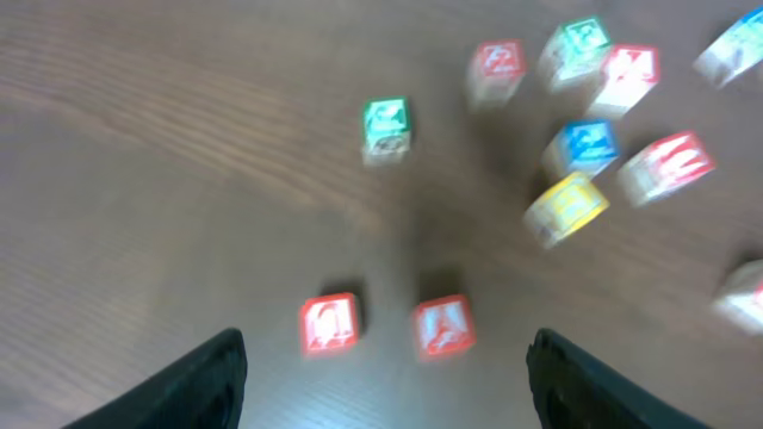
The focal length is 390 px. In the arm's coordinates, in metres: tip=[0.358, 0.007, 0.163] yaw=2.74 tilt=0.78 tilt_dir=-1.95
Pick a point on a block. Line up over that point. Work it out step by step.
Block: pixel (444, 327)
Spot straight below the gripper: (388, 347)
Error right in the picture ≈ 0.034 m
Error up in the picture ≈ 0.011 m
Picture right, in the arm's axes = (cos(yaw), sin(yaw)) = (cos(2.74), sin(2.74)) = (-0.920, 0.391)
Picture up, in the arm's axes = (-sin(yaw), cos(yaw)) = (-0.391, -0.920)
Move = error right · picture right + error up · picture up = 0.034 · (-0.920, 0.391) + 0.011 · (-0.391, -0.920) = (-0.036, 0.003) m
New position = tip + move = (0.358, 0.007) + (-0.036, 0.003) = (0.322, 0.010) m
Distance to move = √((-0.036)² + 0.003²) = 0.036 m
Already lined up (within 0.02 m)? 0.036 ≥ 0.02, so no
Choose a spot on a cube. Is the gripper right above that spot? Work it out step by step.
Cube: pixel (674, 161)
Spot straight below the gripper: (388, 347)
Error right in the picture ≈ 0.187 m
Error up in the picture ≈ 0.115 m
Picture right, in the arm's axes = (cos(yaw), sin(yaw)) = (cos(2.74), sin(2.74)) = (-0.920, 0.391)
Picture up, in the arm's axes = (-sin(yaw), cos(yaw)) = (-0.391, -0.920)
Move = error right · picture right + error up · picture up = 0.187 · (-0.920, 0.391) + 0.115 · (-0.391, -0.920) = (-0.217, -0.033) m
New position = tip + move = (0.358, 0.007) + (-0.217, -0.033) = (0.141, -0.026) m
Distance to move = √((-0.217)² + (-0.033)²) = 0.219 m
Lined up (within 0.02 m)? 0.219 ≥ 0.02, so no
